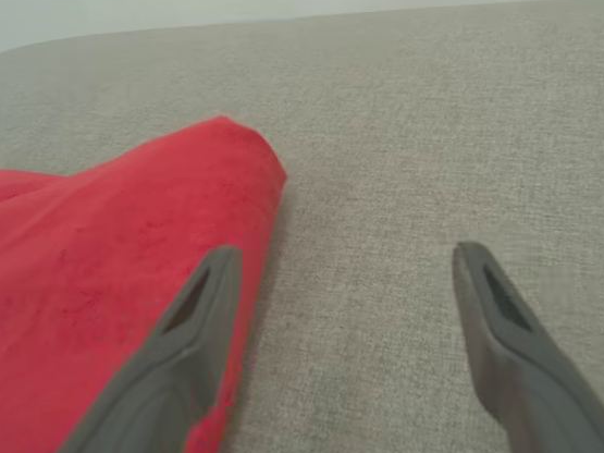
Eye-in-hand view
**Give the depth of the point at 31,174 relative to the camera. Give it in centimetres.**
I'd say 25.9 cm.

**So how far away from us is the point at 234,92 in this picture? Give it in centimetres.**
Close to 32.1 cm.

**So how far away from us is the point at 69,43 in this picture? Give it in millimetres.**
Somewhere near 490 mm.

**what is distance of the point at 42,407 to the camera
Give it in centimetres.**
It's 15.7 cm away.

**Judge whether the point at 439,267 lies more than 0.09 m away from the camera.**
yes

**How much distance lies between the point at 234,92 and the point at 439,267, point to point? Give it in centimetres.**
approx 19.0 cm

